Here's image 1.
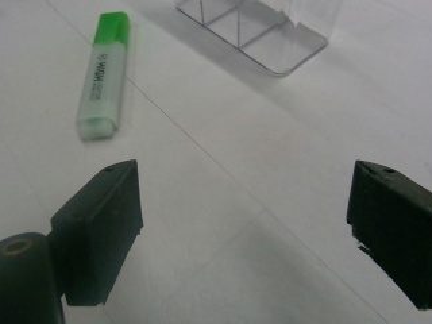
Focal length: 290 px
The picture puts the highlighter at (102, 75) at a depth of 0.199 meters.
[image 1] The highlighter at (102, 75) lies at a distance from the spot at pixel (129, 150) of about 0.059 meters.
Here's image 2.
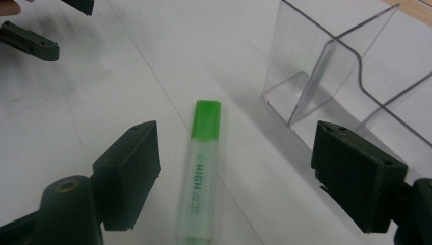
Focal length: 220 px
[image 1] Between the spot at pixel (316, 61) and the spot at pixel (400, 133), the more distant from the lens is the spot at pixel (316, 61).
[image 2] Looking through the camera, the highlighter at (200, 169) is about 0.172 meters away.
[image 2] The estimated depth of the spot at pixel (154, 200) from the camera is 0.177 meters.
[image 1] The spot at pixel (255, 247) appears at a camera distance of 0.149 meters.
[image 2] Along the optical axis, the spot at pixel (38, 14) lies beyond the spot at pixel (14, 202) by 0.118 meters.
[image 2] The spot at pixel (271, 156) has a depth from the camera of 0.189 meters.
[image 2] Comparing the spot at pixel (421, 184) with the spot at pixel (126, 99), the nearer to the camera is the spot at pixel (421, 184).
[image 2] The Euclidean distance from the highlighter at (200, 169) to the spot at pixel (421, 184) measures 0.131 meters.
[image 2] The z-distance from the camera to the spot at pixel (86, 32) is 0.281 meters.
